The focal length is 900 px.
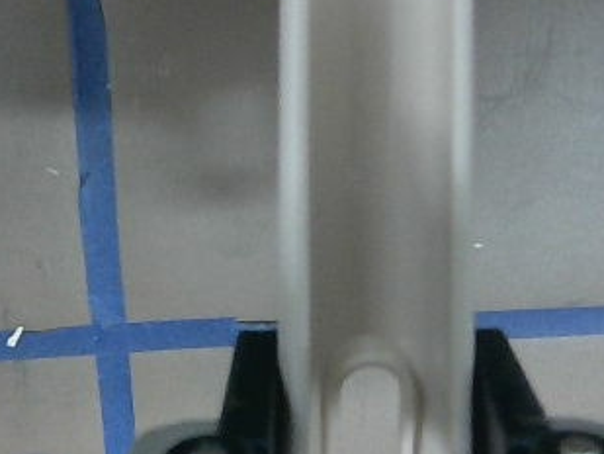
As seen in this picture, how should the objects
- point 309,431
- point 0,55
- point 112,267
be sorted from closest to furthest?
1. point 309,431
2. point 0,55
3. point 112,267

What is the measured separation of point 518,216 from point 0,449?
0.173 metres

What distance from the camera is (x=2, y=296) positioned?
0.264 m

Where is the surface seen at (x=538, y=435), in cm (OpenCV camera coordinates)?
(3.0, 2.7, 11.7)

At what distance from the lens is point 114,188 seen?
259 millimetres

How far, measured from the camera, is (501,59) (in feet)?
0.853

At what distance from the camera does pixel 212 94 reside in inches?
9.98

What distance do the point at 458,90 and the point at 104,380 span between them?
165 mm

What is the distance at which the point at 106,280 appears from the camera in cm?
26.7

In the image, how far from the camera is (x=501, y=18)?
257 mm

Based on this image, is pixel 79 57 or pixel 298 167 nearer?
pixel 298 167

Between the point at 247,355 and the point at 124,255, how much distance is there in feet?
0.422

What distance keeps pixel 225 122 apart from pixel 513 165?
0.087 m

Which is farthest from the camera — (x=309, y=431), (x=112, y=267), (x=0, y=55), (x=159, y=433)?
(x=112, y=267)

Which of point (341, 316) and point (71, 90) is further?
point (71, 90)

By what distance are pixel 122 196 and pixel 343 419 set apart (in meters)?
0.122

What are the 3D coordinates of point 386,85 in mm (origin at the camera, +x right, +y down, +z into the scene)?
(15, -25, 160)

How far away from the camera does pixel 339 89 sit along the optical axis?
161mm

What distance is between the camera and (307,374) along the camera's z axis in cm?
14.9

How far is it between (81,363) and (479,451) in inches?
6.46

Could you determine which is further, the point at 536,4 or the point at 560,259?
the point at 560,259

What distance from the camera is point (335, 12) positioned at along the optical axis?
6.32 inches

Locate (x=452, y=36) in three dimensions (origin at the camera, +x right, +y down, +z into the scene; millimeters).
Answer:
(26, -33, 155)
